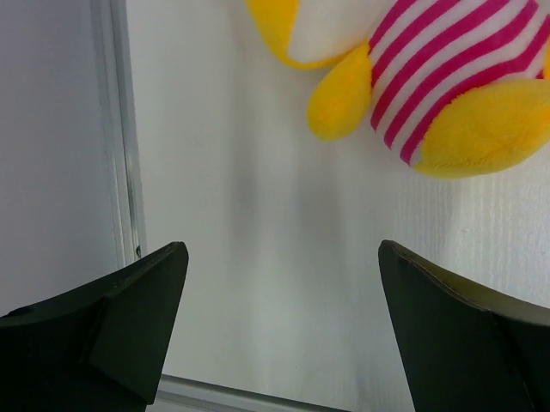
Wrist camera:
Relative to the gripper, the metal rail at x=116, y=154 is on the left.
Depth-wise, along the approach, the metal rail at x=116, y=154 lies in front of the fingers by 5.6 inches.
